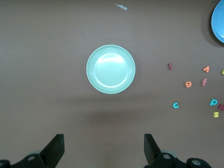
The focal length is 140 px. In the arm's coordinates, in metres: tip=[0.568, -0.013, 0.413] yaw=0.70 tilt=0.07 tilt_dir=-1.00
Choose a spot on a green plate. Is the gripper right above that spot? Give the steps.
Green plate: at (111, 69)
Where the gripper would land: (111, 85)
Error right in the image ≈ 0.000 m
Error up in the image ≈ 0.067 m
Image right, in the arm's axes = (cos(yaw), sin(yaw)) = (cos(0.70), sin(0.70)) = (0.765, 0.644)
Image up, in the arm's axes = (-sin(yaw), cos(yaw)) = (-0.644, 0.765)
Move = error right × image right + error up × image up = 0.000 × (0.765, 0.644) + 0.067 × (-0.644, 0.765) = (-0.043, 0.051) m
Goal = tip + move = (0.568, -0.013) + (-0.043, 0.051) = (0.525, 0.038) m
Length of the move = √((-0.043)² + 0.051²) = 0.067 m
Lined up (within 0.02 m)? 0.067 ≥ 0.02, so no
